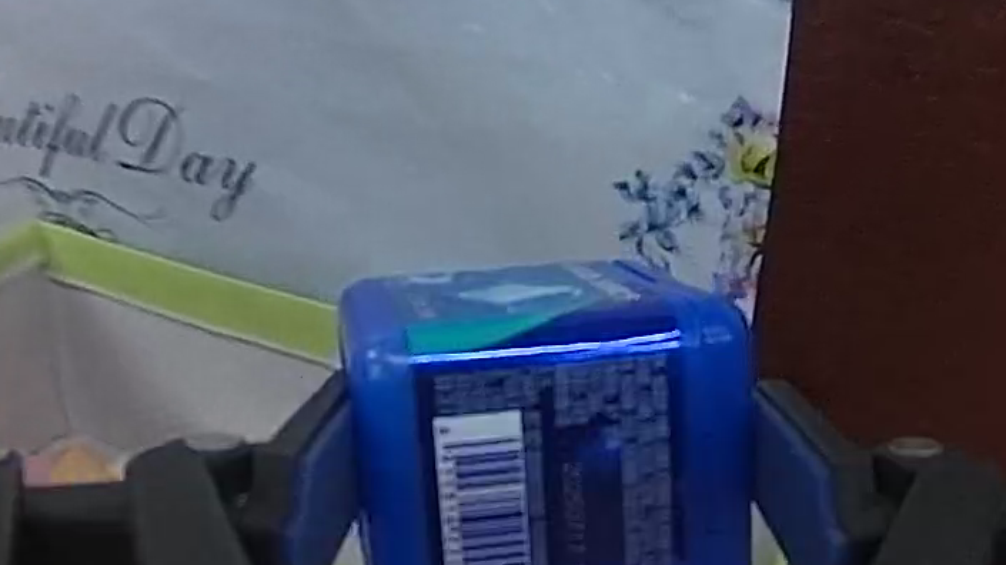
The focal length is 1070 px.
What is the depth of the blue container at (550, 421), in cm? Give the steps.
True span ≈ 4.7 cm
Opposite edges: (360, 482), (749, 437)
Span in pixels = √((749 − 360)² + (482 − 437)²) = 392 px
Depth = focal length × true span / span in pixels = 1070 × 4.7 / 392 = 12.8 cm
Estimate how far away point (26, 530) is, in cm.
8.0
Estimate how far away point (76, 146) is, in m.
0.344
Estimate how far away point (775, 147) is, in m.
0.276
